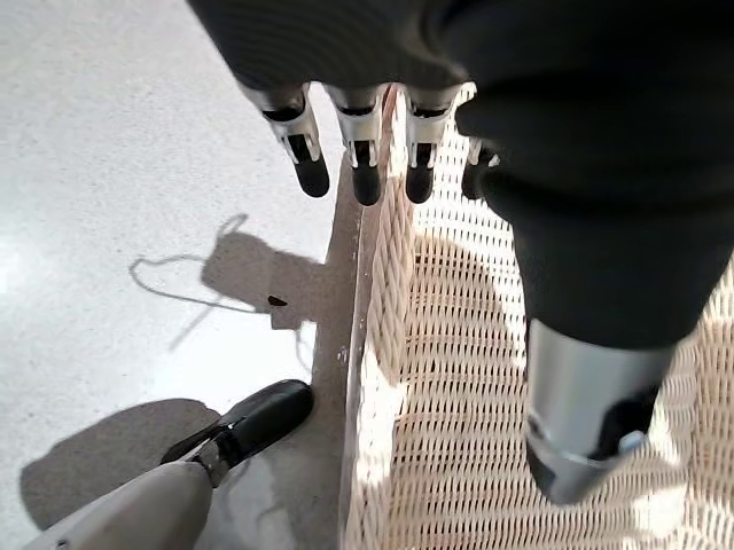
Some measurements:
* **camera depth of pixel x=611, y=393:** 71 millimetres
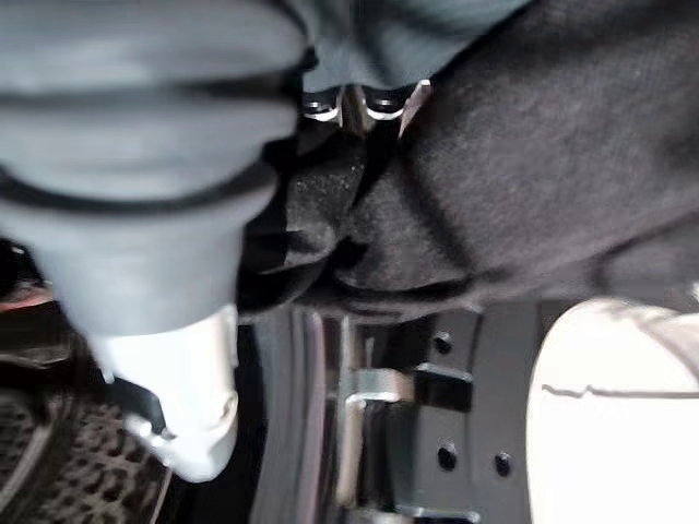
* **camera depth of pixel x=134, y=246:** 54 millimetres
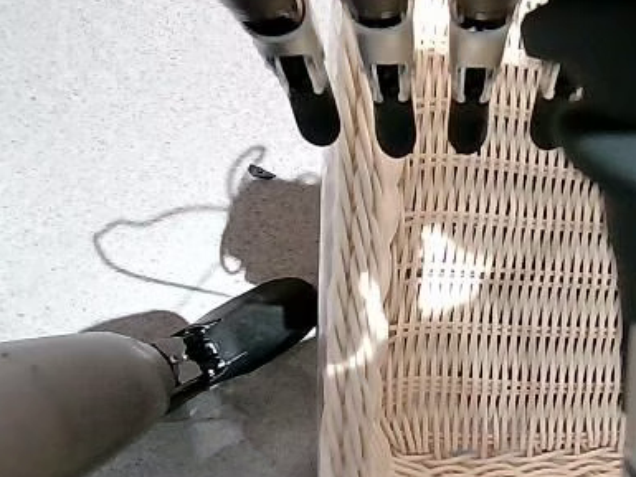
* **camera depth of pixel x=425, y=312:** 245 millimetres
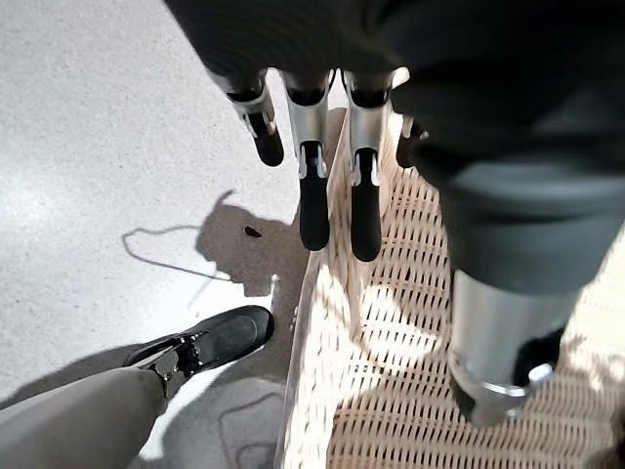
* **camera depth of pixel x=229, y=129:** 510 millimetres
